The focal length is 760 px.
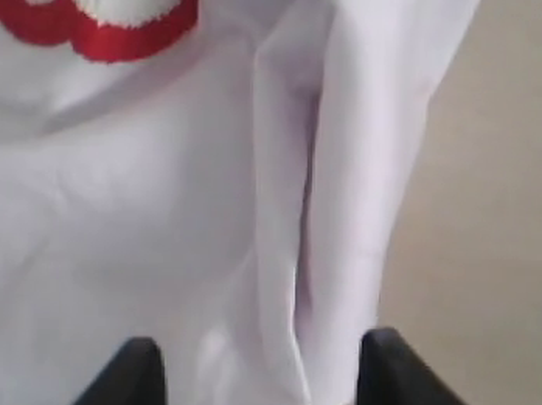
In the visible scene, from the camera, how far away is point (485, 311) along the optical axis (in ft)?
0.686

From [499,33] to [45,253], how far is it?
15.0cm

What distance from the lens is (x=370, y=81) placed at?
0.210m

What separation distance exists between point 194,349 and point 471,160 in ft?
0.318

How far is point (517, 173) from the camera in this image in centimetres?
20.7

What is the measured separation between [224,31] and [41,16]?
62mm

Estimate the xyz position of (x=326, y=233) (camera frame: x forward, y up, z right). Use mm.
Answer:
(217, -9, 16)

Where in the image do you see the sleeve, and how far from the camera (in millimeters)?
[365,155], 213 millimeters

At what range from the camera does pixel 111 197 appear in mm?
235

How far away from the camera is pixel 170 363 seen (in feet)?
0.758

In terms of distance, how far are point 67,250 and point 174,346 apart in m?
0.046

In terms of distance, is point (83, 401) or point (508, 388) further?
point (508, 388)

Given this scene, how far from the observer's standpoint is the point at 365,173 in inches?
8.38

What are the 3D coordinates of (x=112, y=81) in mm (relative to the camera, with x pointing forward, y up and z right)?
(234, 37, -49)

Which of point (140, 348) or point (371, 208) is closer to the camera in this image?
point (140, 348)

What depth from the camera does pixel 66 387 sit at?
240 millimetres

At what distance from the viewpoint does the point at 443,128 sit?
212mm
